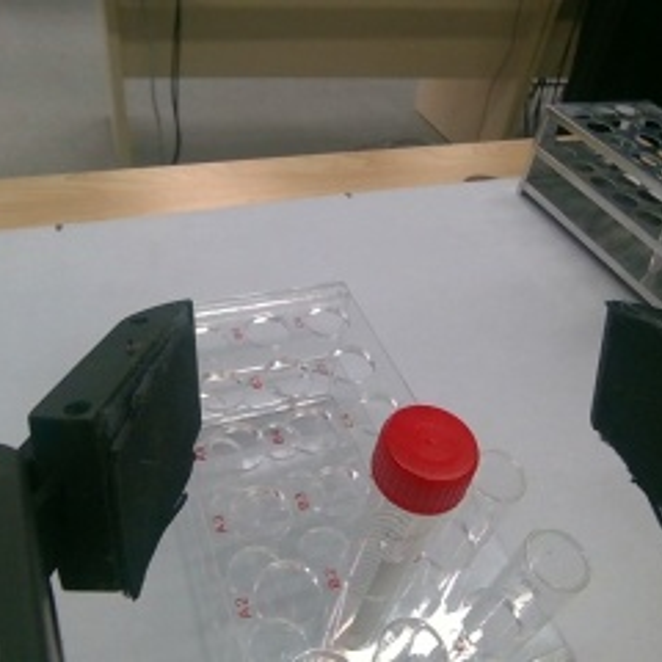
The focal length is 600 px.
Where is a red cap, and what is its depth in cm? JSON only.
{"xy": [428, 448], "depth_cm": 12.1}
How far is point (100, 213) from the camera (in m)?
0.422
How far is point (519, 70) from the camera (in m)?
1.713
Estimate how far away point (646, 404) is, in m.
0.091
